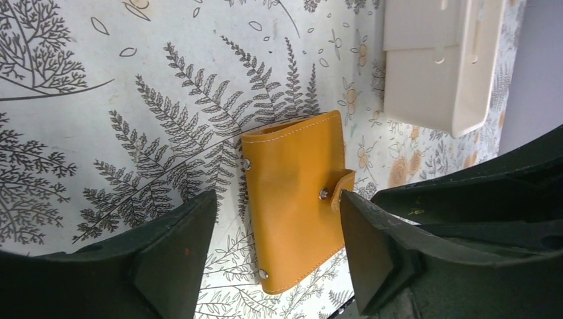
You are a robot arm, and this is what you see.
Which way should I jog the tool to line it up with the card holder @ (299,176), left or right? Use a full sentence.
The lateral correction needed for the card holder @ (299,176) is to the right.

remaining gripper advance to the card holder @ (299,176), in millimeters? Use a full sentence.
The along-axis distance from the fingertips to the card holder @ (299,176) works out to 21 mm.

